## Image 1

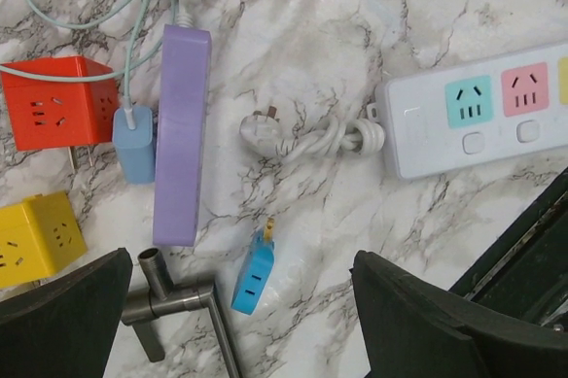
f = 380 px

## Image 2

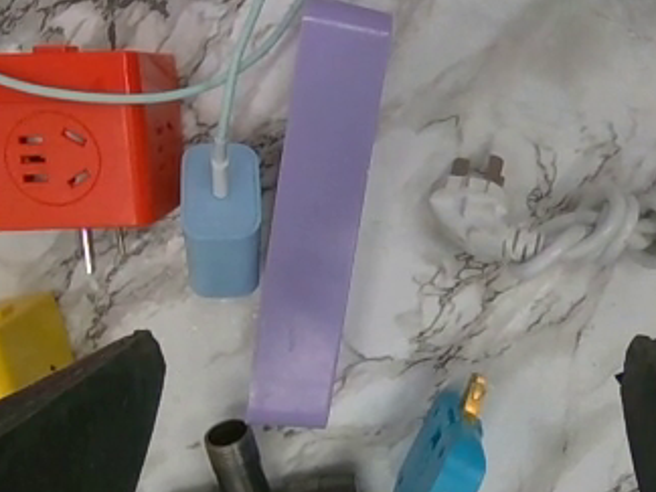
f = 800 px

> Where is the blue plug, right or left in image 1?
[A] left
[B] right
A
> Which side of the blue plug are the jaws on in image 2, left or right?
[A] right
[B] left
B
